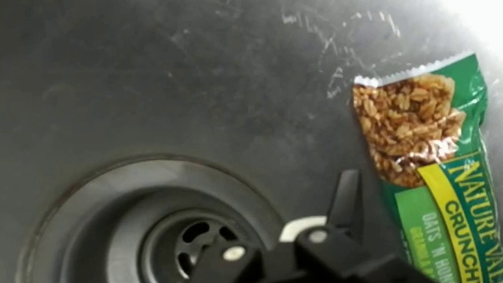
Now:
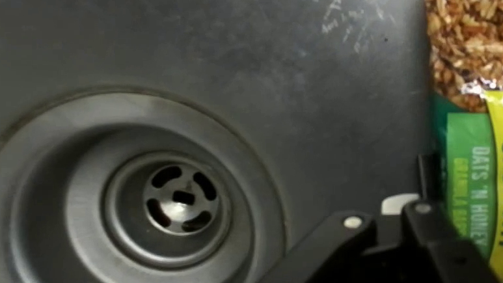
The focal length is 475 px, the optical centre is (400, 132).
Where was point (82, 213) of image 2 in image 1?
[122, 269]
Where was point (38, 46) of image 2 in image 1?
[87, 124]
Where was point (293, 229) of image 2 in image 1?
hidden
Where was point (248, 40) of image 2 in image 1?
[264, 108]
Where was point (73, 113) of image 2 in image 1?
[115, 179]
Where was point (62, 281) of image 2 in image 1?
out of view
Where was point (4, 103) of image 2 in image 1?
[58, 174]
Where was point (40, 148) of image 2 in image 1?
[87, 211]
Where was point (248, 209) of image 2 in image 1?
hidden
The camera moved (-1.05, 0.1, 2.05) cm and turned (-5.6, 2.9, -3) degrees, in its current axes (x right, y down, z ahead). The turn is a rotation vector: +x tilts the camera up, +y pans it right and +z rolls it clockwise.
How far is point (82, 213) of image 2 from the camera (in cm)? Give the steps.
Same point in image 1: (122, 269)
Lens distortion: small
Without the rotation = (122, 269) rotated by (5.6, -2.9, 3) degrees = (90, 208)
Parallax in x = 90 − 82 = 8 px, too small to triangulate
Depth by eye ≈ 20.9 cm
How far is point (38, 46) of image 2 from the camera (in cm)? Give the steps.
Same point in image 1: (87, 124)
Lens distortion: small
Without the rotation = (87, 124) rotated by (5.6, -2.9, 3) degrees = (51, 58)
Parallax in x = 51 − 38 = 13 px
Pixels from centre = 51 − 400 = -349 px
Depth = (focal length × move right − pixels from centre × move ahead) ÷ parallax = (475 × (-1.05) − (-349) × 2.05) ÷ 13 = (-498.75 − (-715.45)) ÷ 13 = 216.7 ÷ 13 = 16.7 cm
